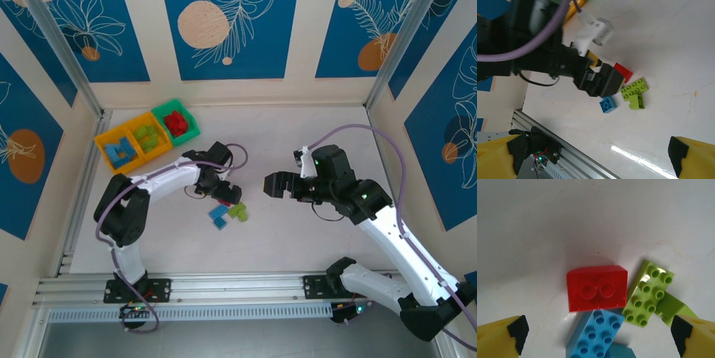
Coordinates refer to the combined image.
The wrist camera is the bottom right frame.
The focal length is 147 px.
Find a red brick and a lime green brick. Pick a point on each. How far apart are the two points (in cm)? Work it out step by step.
Red brick: at (596, 288), depth ≈ 11.6 cm
Lime green brick: at (671, 308), depth ≈ 13.1 cm
Offset in the image plane ≈ 7.0 cm
Depth offset = 13.1 - 11.6 = 1.5 cm
Distance = √(offset in the image plane² + depth offset²) = √(7.0² + 1.5²) = 7.2 cm
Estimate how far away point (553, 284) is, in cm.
13.0
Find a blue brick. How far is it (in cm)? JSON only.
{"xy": [601, 328], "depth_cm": 12.9}
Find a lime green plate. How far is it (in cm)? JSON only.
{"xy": [648, 292], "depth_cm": 13.9}
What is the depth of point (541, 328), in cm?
13.9
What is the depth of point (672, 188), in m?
0.13
